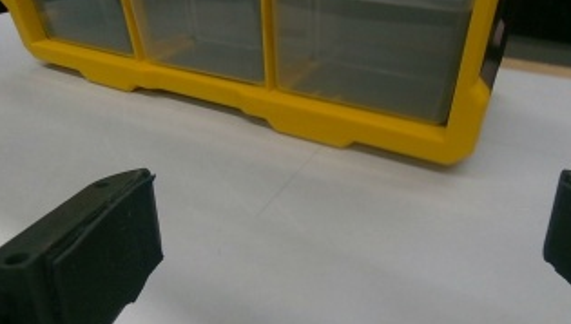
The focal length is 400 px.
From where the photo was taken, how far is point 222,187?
0.226 metres

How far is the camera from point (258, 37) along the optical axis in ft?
0.837

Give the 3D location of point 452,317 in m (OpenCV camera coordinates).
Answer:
(0.066, 0.062, 0.149)

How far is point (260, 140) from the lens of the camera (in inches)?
10.50

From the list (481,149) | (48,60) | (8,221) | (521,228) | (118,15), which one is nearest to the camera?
(521,228)

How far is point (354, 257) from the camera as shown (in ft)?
0.583

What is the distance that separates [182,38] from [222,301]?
0.652 ft

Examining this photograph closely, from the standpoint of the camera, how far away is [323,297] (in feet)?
0.528

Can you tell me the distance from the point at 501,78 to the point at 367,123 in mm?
196

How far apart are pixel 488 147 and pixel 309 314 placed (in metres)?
0.171

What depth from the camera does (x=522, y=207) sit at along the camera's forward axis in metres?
0.200

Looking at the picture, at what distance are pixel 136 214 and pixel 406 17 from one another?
17.7 centimetres

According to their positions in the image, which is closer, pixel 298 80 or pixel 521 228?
pixel 521 228

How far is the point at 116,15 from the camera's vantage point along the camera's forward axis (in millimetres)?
311

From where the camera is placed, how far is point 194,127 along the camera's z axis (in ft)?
0.931

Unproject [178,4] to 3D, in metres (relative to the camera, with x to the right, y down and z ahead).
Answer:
(-0.071, -0.106, 0.275)

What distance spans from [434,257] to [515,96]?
21.0 cm

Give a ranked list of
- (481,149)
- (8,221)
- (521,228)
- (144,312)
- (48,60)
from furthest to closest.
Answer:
(48,60)
(481,149)
(8,221)
(521,228)
(144,312)

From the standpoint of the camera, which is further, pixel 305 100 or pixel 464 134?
pixel 305 100

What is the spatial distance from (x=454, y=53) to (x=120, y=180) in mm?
180

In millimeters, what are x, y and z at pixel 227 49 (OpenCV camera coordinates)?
(-38, -76, 273)

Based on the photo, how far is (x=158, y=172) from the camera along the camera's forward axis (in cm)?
24.0

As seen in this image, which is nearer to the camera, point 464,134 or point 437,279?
point 437,279
